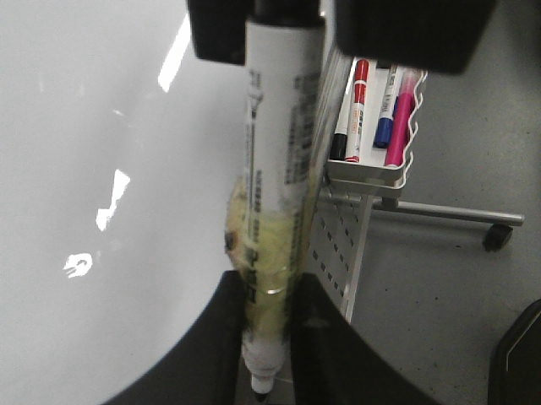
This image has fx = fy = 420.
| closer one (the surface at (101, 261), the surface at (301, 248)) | The surface at (301, 248). |
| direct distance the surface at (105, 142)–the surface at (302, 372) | 0.155 meters. |
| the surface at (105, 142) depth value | 0.204 meters. |
